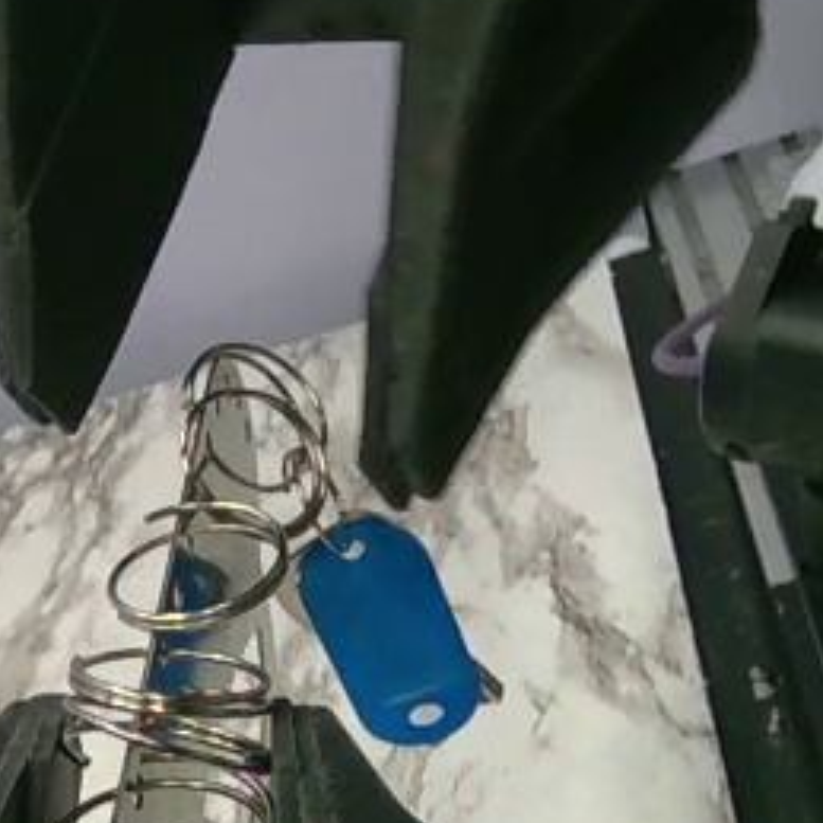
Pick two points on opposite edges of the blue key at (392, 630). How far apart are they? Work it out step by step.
True span ≈ 2.0 cm
Endpoints: (332, 664), (446, 601)
Apparent span = √((446 − 332)² + (664 − 601)²) = 130 px
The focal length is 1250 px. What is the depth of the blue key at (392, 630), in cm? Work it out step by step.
Depth = focal length × true span ÷ apparent span = 1250 × 2.0 ÷ 130 = 19.2 cm
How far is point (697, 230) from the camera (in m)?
0.639
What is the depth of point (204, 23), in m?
0.193
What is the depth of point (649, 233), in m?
0.667
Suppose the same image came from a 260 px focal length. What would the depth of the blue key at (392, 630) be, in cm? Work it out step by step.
Depth = focal length × true span ÷ apparent span = 260 × 2.0 ÷ 130 = 4.0 cm
